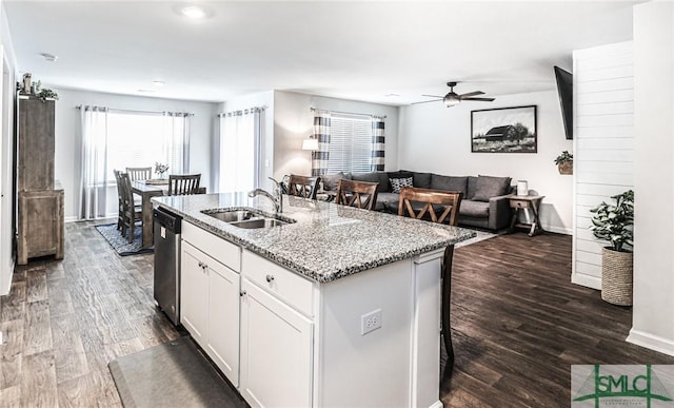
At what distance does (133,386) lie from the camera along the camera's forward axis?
2.07 metres

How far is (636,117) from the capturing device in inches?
103

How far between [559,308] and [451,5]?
253 cm

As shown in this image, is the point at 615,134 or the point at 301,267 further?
the point at 615,134

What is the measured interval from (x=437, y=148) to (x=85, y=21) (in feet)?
20.8

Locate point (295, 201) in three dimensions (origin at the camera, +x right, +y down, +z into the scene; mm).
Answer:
(-337, -17, 3160)

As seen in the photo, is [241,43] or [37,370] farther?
[241,43]

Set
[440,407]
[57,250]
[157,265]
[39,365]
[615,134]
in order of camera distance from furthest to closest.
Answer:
[57,250] → [615,134] → [157,265] → [39,365] → [440,407]

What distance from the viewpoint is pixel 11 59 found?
3883 millimetres

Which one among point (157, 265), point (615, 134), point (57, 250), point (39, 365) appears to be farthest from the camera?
point (57, 250)

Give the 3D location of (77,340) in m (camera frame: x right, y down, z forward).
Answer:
(-1.72, 0.90, 2.58)

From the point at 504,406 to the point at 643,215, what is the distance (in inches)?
65.9

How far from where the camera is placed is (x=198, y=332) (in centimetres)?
237

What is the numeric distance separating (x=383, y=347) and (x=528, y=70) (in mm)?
4416

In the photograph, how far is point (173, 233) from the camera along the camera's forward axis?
2652 millimetres

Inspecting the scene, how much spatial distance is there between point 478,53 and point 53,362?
436 cm

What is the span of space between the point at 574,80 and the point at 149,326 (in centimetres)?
434

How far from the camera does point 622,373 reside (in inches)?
89.6

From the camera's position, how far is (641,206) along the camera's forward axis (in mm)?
2615

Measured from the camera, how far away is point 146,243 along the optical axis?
492cm

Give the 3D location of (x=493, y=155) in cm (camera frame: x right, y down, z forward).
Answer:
(284, -88, 708)

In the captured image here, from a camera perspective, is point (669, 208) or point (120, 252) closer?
point (669, 208)

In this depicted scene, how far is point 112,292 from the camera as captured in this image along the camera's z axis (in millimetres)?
3424
